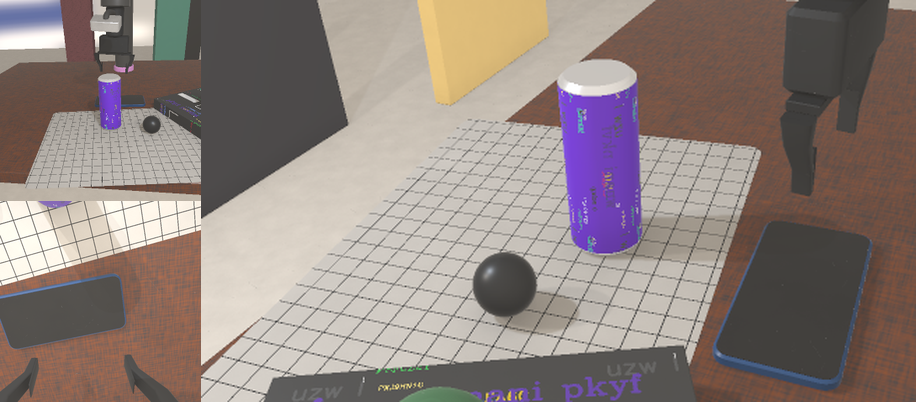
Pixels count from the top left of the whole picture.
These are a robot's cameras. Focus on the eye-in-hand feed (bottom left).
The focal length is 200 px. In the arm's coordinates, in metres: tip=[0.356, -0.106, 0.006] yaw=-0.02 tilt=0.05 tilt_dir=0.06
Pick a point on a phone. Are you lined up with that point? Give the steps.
Phone: pixel (62, 311)
Where the gripper would land: (77, 315)
Error right in the image: about -0.018 m
Error up in the image: about 0.007 m
Image right, in the arm's axes = (cos(yaw), sin(yaw)) = (cos(-0.02), sin(-0.02)) = (1.000, -0.020)
Image up, in the arm's axes = (-sin(yaw), cos(yaw)) = (0.020, 1.000)
Move = error right * image right + error up * image up = -0.018 * (1.000, -0.020) + 0.007 * (0.020, 1.000) = (-0.018, 0.007) m
Target = tip + move = (0.356, -0.106) + (-0.018, 0.007) = (0.338, -0.099) m
Length of the move = sqrt((-0.018)^2 + 0.007^2) = 0.019 m
Lined up (within 0.02 m)? 0.019 < 0.02, so yes
